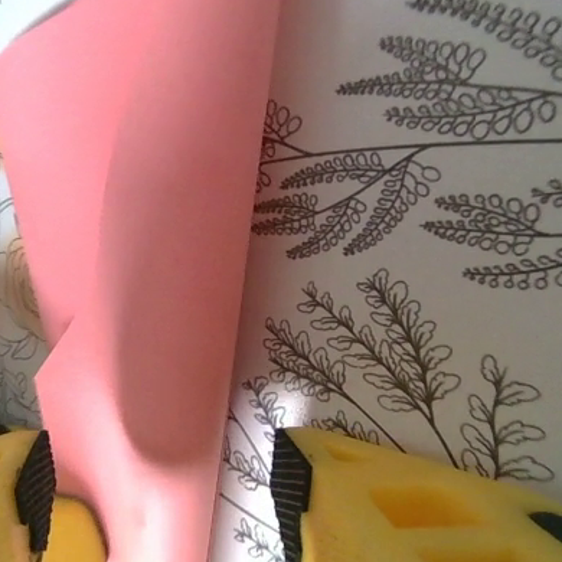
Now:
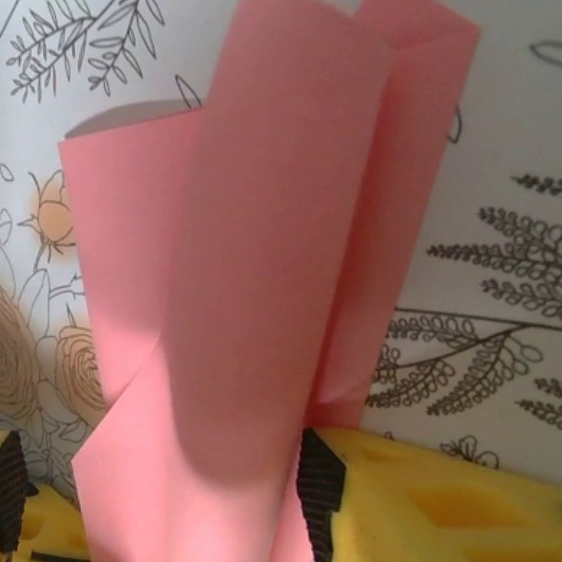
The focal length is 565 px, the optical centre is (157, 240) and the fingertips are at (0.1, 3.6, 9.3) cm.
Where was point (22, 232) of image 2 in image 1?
out of view
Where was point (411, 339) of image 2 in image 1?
[327, 182]
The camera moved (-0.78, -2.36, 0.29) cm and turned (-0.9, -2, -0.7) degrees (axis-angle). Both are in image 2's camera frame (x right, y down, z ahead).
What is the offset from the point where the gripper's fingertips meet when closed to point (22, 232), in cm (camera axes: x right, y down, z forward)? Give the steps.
Same point in image 1: out of view, so can't triangulate
Depth by eye ≈ 14.0 cm
Right of the camera = (x - centre x) × depth / focal length = (22 - 157) × 14.0 / 565 = -3.3 cm
Down from the camera = (y - centre y) × depth / focal length = (232 - 240) × 14.0 / 565 = -0.2 cm
From the fingertips = (right, down, depth) - fingertips = (-3.3, -0.2, 14.0) - (0.1, 3.6, 9.3) = (-3.4, -3.8, 4.7) cm
Is that point where the fingertips would close? no
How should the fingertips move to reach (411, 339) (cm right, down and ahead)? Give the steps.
Same point in image 1: (327, 182)
Lens distortion: small
Without the rotation = (327, 182) rotated by (0.9, 2, 0.7) degrees = (350, 175)
Disparity in y = 175 - 339 = -164 px
Pixels from centre = 175 - 240 = -65 px
Depth = (focal length × move down - pixels from centre × move ahead) / disparity = (565 × (-2.36) - (-65) × 0.29) / (-164) = (-1333.4 - (-18.85)) / (-164) = -1314.55 / (-164) = 8.0 cm
Right of the camera = (x - centre x) × depth / focal length = (411 - 157) × 8.0 / 565 = 3.6 cm
Down from the camera = (y - centre y) × depth / focal length = (339 - 240) × 8.0 / 565 = 1.4 cm
From the fingertips = (right, down, depth) - fingertips = (3.6, 1.4, 8.0) - (0.1, 3.6, 9.3) = (3.5, -2.2, -1.3) cm
Is that point where the fingertips would close? no
